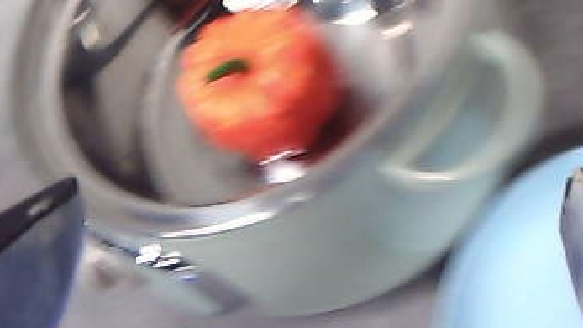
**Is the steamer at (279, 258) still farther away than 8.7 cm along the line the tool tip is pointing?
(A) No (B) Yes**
(B)

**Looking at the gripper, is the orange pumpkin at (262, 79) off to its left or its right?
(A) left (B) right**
(A)

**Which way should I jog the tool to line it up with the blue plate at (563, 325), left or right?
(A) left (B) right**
(B)

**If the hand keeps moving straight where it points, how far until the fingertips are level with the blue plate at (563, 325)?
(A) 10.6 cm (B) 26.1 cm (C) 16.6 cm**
(C)

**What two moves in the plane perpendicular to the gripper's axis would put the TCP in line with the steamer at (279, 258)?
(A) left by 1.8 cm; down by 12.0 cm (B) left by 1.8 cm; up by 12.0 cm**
(A)

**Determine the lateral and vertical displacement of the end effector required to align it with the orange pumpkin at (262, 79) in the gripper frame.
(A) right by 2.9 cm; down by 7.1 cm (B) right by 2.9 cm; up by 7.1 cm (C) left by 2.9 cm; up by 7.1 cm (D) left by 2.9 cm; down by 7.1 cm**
(D)

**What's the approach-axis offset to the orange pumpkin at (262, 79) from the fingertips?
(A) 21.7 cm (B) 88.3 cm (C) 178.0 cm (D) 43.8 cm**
(A)

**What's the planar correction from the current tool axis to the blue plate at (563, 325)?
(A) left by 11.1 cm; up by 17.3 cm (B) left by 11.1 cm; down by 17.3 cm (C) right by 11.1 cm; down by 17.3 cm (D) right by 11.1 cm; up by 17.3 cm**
(C)

